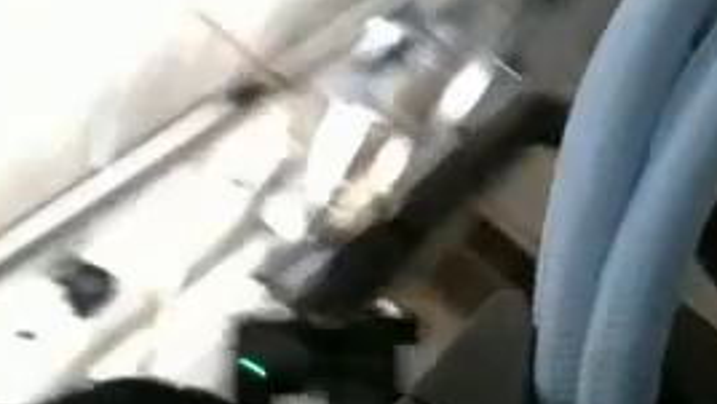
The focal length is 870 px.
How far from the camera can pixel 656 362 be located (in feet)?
0.251

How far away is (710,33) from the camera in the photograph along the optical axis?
8.2 centimetres

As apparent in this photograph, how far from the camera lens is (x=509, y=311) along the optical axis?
3.73 inches

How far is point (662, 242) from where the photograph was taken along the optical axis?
0.254 ft

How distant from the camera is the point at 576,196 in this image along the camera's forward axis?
81mm
